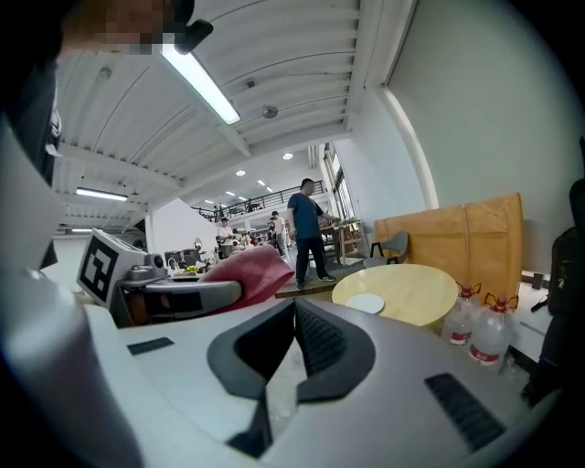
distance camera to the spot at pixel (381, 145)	1.48m
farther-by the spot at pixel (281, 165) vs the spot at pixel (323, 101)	3.30m
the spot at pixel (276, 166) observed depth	4.94m
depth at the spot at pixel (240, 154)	2.44m
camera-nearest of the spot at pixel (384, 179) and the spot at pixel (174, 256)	The spot at pixel (384, 179)
